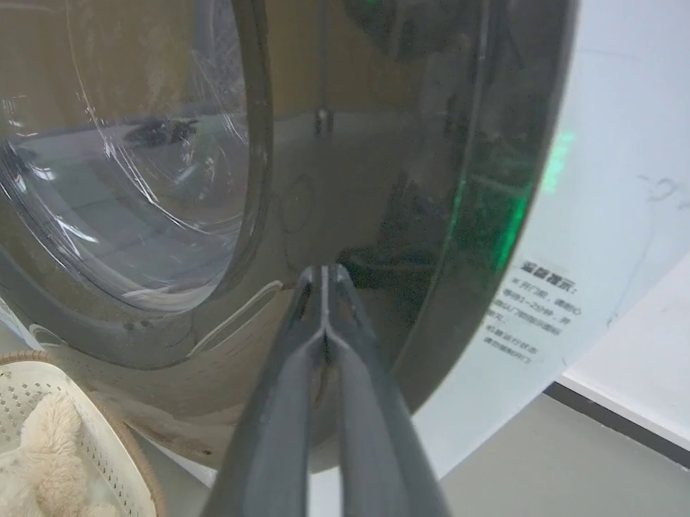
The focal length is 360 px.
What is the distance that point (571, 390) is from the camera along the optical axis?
0.749 meters

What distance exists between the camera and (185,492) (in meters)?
0.441

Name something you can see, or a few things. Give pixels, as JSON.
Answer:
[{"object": "washing machine door", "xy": [364, 143]}]

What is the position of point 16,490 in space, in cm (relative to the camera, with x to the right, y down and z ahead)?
(-32.2, 22.9, 30.6)

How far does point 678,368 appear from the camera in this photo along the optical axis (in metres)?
0.654

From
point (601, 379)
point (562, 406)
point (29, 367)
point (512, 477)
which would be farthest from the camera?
point (562, 406)

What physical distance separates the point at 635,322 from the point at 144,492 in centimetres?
78.8

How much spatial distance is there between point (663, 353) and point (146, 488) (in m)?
0.835

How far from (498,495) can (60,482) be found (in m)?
0.637

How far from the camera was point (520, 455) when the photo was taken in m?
0.671

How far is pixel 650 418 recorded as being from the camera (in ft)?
2.357

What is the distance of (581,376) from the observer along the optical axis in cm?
72.6

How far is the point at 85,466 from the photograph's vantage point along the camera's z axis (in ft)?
1.194

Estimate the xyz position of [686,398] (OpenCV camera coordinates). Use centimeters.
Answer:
(64.3, 26.3, 67.4)

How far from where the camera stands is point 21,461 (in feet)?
1.109

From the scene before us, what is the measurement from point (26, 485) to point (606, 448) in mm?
984

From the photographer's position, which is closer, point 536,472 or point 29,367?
point 29,367
